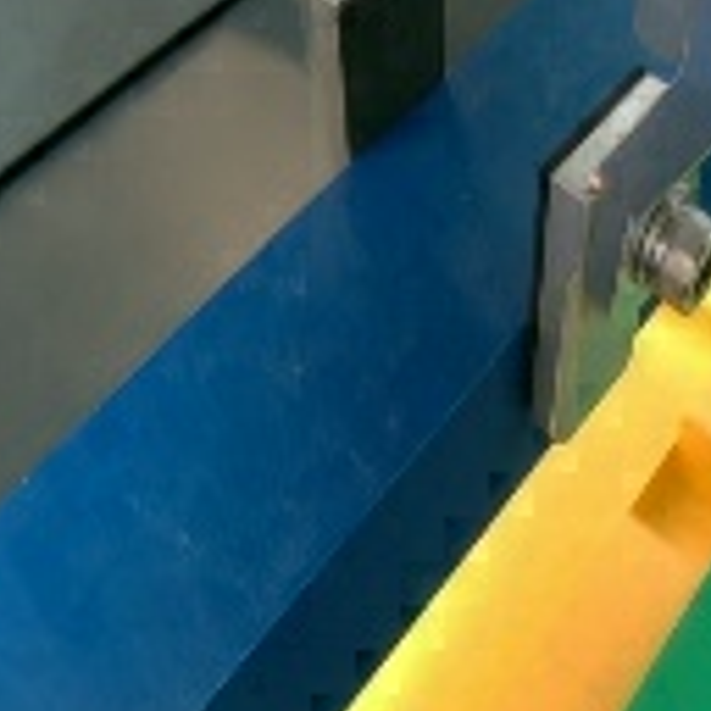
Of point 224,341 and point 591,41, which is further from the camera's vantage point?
point 591,41

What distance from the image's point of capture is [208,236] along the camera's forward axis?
0.405 m

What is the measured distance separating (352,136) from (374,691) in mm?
124

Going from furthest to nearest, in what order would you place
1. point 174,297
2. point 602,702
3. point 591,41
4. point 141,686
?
point 174,297 → point 602,702 → point 591,41 → point 141,686

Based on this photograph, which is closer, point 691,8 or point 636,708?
point 691,8

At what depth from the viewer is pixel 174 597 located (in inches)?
4.52

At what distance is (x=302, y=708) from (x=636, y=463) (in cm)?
16.0

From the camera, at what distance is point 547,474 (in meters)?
0.258

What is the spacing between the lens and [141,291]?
1.285 ft

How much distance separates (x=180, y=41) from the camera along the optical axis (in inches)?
19.30

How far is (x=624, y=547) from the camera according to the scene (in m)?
0.231

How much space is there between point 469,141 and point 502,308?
0.096 feet

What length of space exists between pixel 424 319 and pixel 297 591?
0.039 m

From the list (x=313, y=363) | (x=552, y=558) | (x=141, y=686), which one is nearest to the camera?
(x=141, y=686)

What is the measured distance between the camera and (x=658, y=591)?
0.223 meters

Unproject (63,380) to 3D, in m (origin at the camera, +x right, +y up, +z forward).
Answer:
(-0.120, -0.009, 0.371)

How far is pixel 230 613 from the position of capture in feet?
0.373

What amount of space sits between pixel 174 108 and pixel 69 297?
103mm

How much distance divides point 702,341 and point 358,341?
180 mm

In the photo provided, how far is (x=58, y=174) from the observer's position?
0.444m

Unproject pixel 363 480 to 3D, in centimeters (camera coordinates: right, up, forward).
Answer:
(0.1, -1.3, 12.3)

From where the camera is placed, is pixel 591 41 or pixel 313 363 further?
pixel 591 41

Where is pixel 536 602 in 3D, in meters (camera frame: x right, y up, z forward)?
(0.051, -0.052, 0.236)
